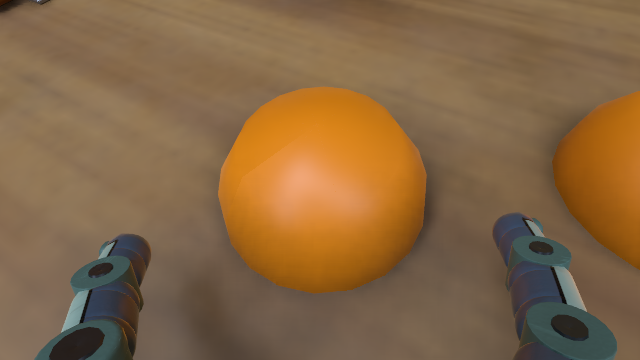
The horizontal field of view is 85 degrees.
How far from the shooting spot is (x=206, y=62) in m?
0.189

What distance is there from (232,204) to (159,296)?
3.9 cm

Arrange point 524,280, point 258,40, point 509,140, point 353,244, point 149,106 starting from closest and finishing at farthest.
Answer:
point 524,280, point 353,244, point 509,140, point 149,106, point 258,40

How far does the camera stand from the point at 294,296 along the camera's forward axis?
0.363 ft

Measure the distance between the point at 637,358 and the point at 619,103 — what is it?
8.1cm

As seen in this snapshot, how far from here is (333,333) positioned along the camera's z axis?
0.340 ft

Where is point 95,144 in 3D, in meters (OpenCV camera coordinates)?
(-0.100, -0.016, 0.156)

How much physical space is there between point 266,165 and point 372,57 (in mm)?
110

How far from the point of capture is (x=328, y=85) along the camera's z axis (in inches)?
6.75

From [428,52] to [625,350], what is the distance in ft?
0.477

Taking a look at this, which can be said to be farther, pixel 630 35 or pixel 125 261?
pixel 630 35

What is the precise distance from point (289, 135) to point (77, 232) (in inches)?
3.56

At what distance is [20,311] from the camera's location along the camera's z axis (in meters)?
0.113

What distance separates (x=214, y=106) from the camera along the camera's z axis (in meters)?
0.167

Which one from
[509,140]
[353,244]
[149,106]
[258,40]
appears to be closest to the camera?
[353,244]

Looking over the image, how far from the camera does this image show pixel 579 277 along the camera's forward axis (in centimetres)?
10.9

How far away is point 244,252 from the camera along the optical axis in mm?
112

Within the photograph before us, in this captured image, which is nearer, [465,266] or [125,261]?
[125,261]

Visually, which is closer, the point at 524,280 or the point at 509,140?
the point at 524,280

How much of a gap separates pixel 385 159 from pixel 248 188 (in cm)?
4.1

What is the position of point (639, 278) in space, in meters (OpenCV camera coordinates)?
(0.099, 0.030, 0.108)

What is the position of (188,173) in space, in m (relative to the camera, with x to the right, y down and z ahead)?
(-0.054, -0.003, 0.143)

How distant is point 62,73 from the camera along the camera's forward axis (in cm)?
19.0
